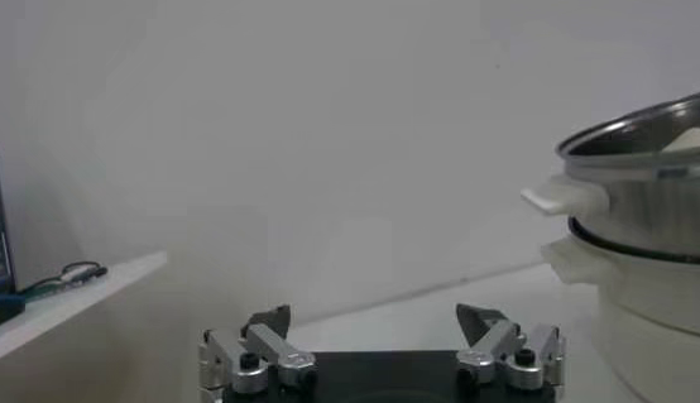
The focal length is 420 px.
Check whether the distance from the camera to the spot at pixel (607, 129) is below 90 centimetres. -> Yes.
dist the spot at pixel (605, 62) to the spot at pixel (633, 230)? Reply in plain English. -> 43.9 centimetres
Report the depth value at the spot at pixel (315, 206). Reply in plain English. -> I'd estimate 70.7 centimetres.
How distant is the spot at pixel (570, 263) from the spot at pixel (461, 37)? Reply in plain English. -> They're about 42.1 centimetres apart.
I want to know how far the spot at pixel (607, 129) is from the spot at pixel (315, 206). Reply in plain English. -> Straight line: 43.7 centimetres.
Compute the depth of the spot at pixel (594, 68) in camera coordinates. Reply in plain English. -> 61.7 centimetres or so.
